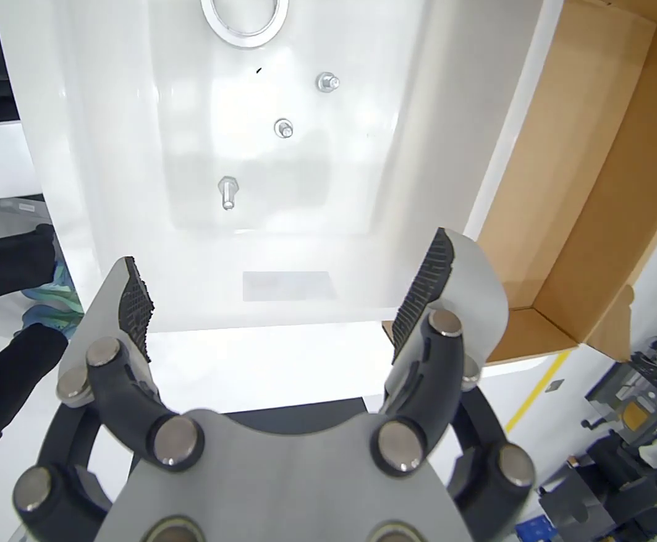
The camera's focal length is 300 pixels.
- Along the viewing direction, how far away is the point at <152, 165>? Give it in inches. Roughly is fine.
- 7 in
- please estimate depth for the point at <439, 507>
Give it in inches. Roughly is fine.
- 2 in
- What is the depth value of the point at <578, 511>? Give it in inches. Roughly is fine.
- 144 in
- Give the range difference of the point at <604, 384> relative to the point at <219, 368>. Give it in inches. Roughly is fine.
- 86 in
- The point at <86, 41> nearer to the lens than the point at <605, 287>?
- yes
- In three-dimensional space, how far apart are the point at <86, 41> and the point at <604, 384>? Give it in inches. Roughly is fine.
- 137 in
